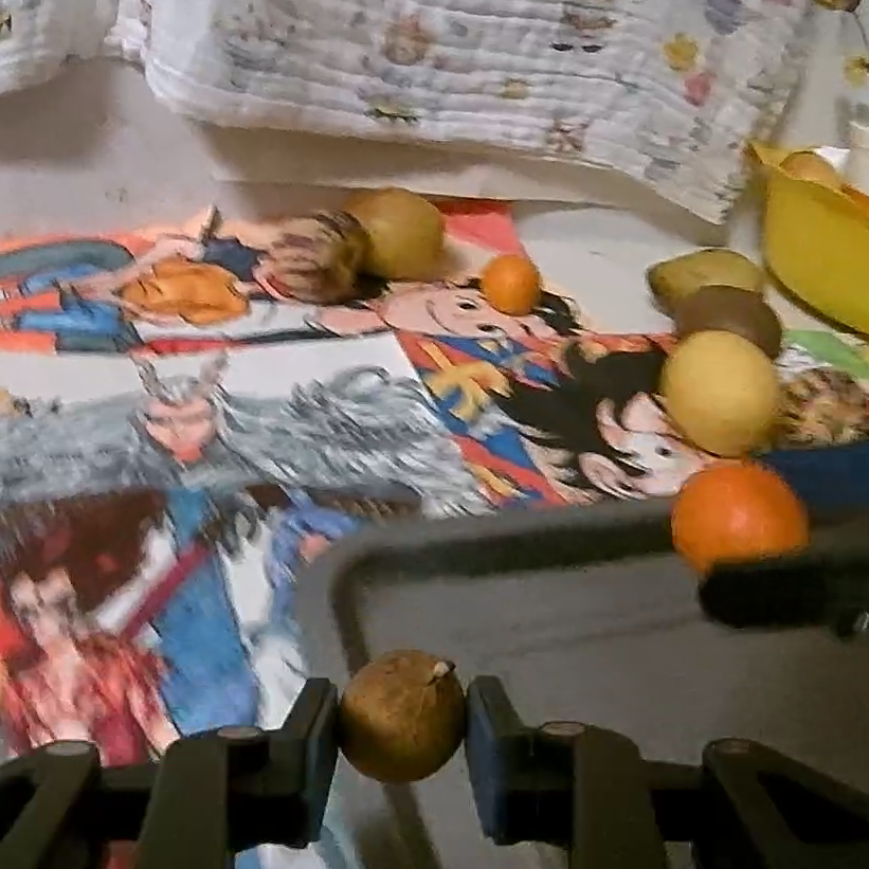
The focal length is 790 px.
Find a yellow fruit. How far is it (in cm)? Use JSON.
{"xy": [719, 382], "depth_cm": 32.3}
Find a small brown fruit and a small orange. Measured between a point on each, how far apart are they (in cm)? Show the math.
Small brown fruit: at (401, 707), depth ≈ 14.3 cm
Small orange: at (512, 287), depth ≈ 42.6 cm
Gap in the image plane ≈ 17.2 cm
Depth gap = 42.6 - 14.3 = 28.3 cm
Distance = √(gap in the image plane² + depth gap²) = √(17.2² + 28.3²) = 33.1 cm
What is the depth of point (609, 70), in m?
0.445
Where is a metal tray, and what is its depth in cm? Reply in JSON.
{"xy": [578, 607], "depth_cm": 26.3}
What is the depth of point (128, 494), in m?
0.269
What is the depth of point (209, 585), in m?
0.243
